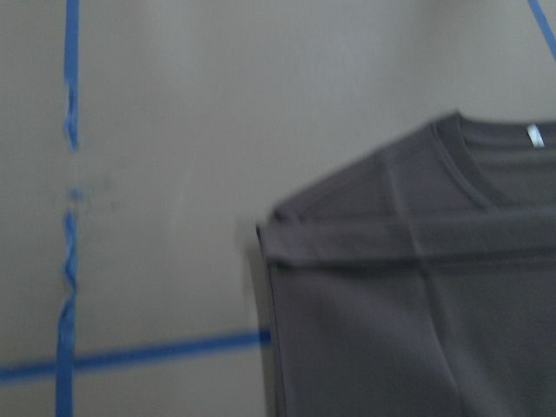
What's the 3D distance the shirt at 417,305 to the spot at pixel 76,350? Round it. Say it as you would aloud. twenty-one centimetres
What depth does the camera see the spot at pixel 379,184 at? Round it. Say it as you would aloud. twenty-nine centimetres
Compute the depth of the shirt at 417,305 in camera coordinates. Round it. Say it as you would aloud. twenty-six centimetres
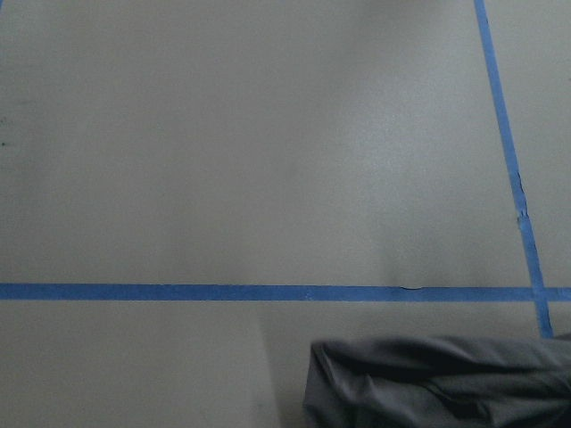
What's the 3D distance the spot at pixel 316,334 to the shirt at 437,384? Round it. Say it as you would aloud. eight centimetres
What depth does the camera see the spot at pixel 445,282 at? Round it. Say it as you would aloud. twenty-nine centimetres
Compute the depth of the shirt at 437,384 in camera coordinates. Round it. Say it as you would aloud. twenty-six centimetres
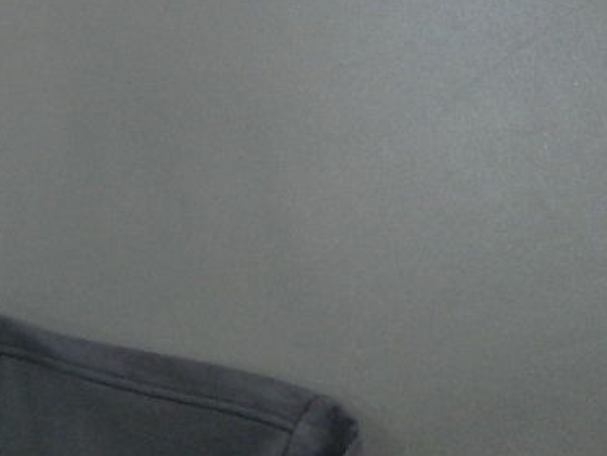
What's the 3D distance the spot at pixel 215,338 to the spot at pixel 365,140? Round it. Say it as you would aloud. nine centimetres
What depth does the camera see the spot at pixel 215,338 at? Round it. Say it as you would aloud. twenty-eight centimetres
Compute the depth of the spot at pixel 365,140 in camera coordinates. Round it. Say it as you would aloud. twenty-nine centimetres
